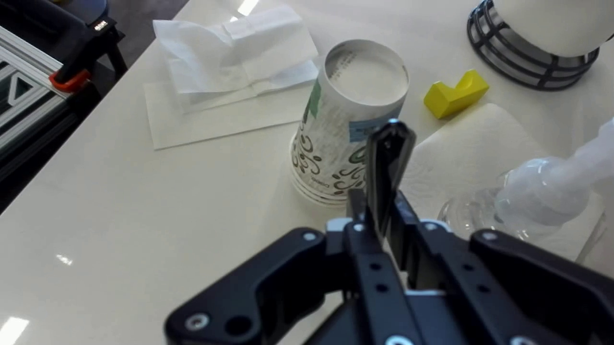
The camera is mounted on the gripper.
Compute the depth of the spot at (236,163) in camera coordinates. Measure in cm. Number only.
33.8
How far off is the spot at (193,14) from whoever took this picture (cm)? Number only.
42.0
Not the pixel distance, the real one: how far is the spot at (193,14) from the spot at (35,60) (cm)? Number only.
20.6
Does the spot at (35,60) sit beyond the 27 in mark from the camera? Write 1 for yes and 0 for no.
0
